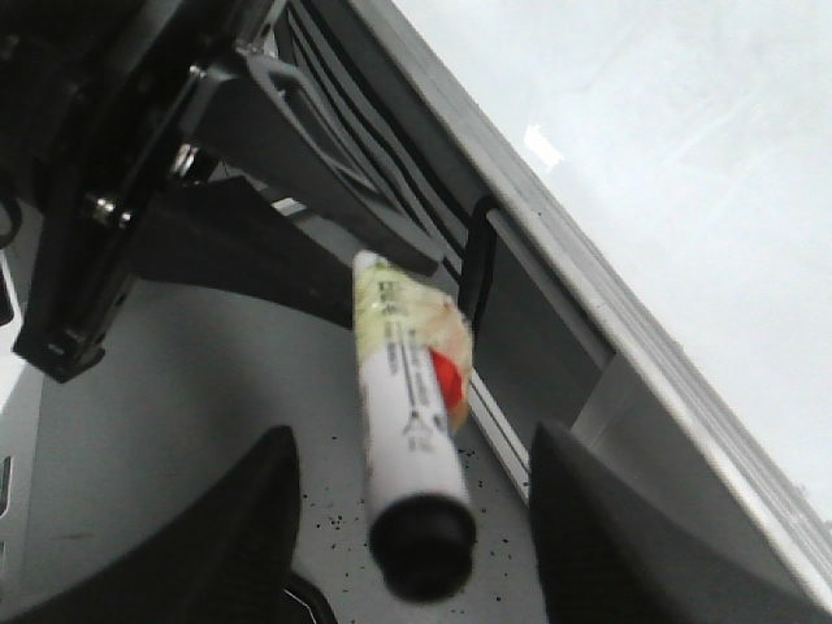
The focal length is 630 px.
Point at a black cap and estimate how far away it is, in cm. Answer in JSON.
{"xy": [423, 536], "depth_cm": 8.0}
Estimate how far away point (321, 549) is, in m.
1.076
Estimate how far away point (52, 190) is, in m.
0.149
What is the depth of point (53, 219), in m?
0.153
